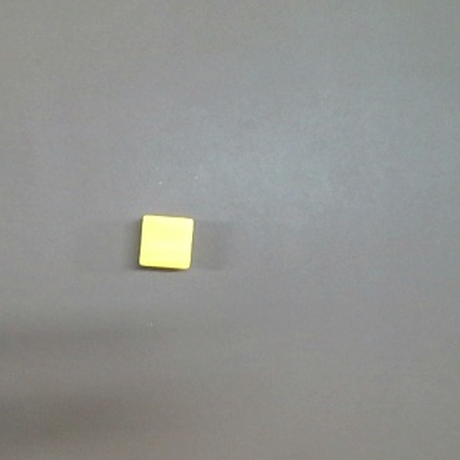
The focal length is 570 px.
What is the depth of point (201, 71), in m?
0.586
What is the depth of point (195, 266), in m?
0.612
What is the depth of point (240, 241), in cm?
60.7
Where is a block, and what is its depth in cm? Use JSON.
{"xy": [166, 235], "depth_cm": 56.6}
